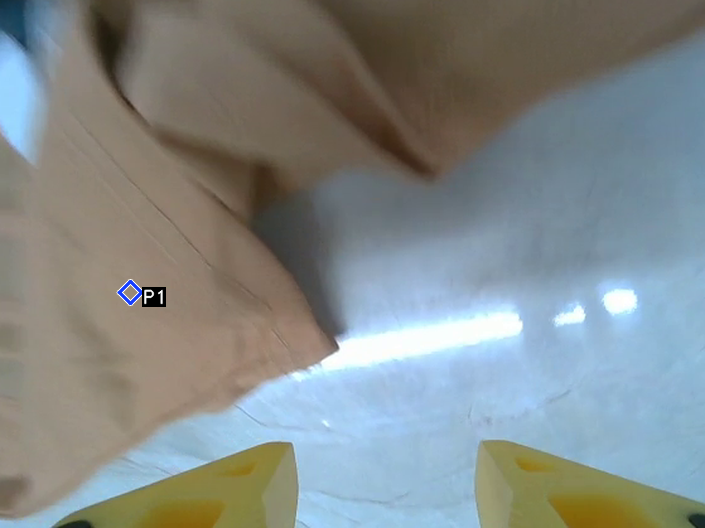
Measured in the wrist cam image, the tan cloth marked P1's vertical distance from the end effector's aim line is 0.017 m up.
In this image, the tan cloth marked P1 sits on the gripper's left.
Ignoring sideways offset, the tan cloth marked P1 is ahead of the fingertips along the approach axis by 0.037 m.
